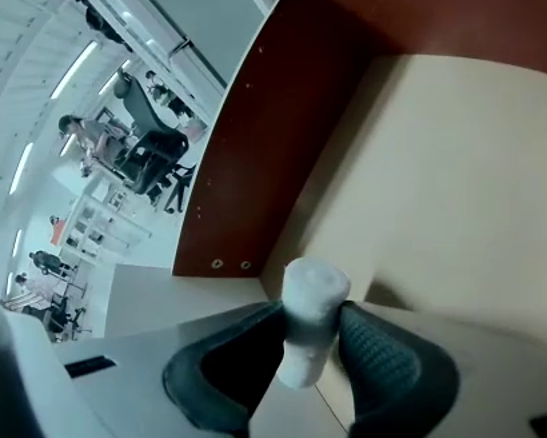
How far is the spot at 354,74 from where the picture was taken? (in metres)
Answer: 0.147 metres
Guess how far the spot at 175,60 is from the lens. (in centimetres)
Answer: 38.4 centimetres
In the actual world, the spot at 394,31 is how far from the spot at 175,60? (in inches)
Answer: 19.5 inches
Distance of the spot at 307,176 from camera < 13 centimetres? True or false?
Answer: false
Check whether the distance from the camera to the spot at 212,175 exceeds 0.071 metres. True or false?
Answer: true
